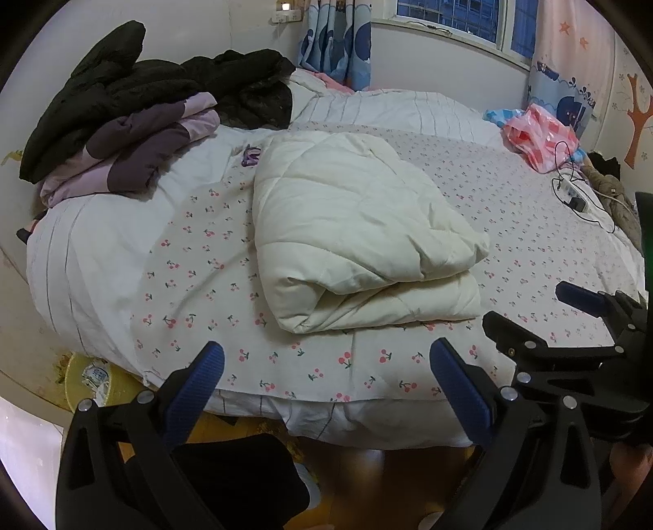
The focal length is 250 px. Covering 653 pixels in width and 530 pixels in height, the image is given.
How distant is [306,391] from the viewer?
0.731 feet

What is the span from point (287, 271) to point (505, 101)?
1492 mm

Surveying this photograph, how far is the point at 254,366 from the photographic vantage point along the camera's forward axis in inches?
9.17

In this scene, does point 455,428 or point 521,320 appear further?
point 521,320

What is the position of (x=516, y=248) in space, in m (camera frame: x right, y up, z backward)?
(0.358, 0.046, -0.376)

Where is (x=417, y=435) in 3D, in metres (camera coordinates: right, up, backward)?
(0.101, -0.183, -0.226)

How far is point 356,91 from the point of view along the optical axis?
92.3 cm

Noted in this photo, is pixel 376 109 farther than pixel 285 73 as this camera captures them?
Yes

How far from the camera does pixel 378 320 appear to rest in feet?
0.805

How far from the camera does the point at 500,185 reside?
52.4 cm

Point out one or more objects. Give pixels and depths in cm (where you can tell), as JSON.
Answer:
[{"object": "cherry-print bed sheet", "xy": [286, 367], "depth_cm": 23.4}, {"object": "pink plastic bag", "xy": [543, 139]}, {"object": "cream quilted padded garment", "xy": [359, 228], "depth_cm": 20.9}, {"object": "yellow stool", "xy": [94, 383]}]

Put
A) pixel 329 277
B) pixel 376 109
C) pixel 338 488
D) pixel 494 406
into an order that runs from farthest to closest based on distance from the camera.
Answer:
pixel 376 109, pixel 338 488, pixel 329 277, pixel 494 406

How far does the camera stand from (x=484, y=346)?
9.78 inches

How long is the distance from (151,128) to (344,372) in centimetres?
46.3

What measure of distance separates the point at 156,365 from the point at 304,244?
23.2 cm

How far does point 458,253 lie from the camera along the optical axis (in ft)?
0.755

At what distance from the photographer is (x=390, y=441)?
0.241 metres

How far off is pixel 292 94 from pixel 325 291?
33.40 inches
